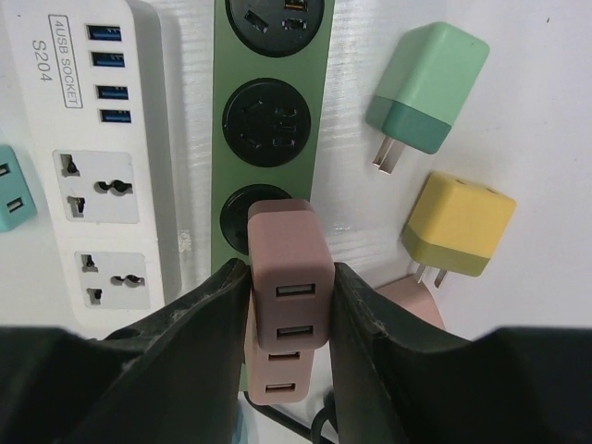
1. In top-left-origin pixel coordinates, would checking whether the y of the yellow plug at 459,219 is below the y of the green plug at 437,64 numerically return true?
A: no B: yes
A
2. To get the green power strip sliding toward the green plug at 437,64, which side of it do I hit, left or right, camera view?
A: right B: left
B
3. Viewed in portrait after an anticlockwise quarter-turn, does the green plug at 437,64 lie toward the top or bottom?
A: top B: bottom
A
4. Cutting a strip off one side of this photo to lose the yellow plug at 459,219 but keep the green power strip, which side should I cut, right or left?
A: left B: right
B
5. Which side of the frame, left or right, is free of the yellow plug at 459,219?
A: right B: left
B
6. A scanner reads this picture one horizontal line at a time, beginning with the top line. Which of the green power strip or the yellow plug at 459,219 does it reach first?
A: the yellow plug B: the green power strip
B
